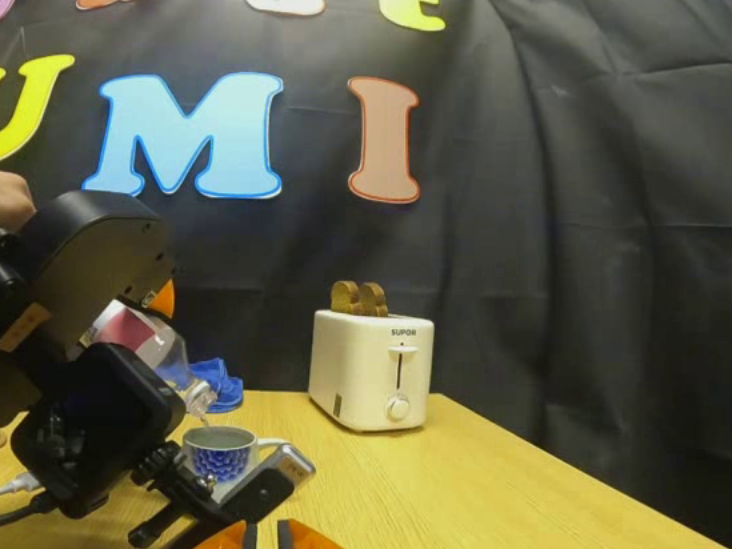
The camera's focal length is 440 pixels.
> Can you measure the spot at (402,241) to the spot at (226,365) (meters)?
0.418 m
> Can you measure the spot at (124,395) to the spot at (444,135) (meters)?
0.880 m
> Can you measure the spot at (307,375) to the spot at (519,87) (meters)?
0.869 m
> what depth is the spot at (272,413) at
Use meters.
0.573 m
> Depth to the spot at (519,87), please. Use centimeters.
87.3 cm
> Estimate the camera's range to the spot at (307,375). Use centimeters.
73.8 cm
